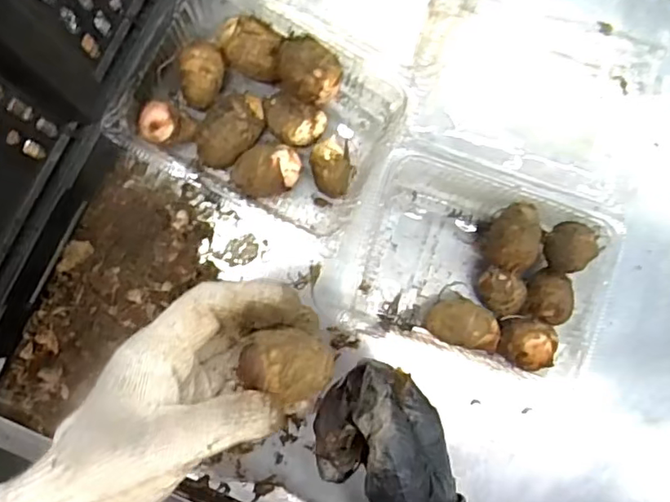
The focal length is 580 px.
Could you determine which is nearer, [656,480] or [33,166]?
[33,166]

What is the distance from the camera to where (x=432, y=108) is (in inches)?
17.41

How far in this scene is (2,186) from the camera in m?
0.325

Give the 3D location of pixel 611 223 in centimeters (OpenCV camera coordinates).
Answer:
(18.7, -1.7, 40.3)

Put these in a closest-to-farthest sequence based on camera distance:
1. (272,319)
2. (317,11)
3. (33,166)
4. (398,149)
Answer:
(272,319) → (33,166) → (398,149) → (317,11)

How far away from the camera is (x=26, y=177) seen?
0.345 meters

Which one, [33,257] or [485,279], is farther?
[485,279]

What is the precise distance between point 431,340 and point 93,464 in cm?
26.9

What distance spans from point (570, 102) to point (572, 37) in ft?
0.155

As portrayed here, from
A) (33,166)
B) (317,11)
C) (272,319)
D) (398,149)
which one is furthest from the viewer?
(317,11)

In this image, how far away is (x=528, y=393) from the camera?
453mm

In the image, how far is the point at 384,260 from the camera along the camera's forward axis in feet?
1.445

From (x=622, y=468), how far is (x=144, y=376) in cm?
39.0

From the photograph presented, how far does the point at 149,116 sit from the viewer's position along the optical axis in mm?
384

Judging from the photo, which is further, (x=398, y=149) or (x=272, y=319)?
(x=398, y=149)

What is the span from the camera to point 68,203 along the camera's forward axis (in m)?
0.380

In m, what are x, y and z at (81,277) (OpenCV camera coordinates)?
(-0.177, 0.019, 0.399)

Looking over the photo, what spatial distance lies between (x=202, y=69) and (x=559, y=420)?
37.3 cm

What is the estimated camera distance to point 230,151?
1.331 feet

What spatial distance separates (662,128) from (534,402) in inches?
9.24

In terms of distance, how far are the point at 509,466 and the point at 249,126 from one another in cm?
32.2

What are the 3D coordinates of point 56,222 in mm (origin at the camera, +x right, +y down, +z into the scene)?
(-183, -18, 379)

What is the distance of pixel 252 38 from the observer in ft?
1.307
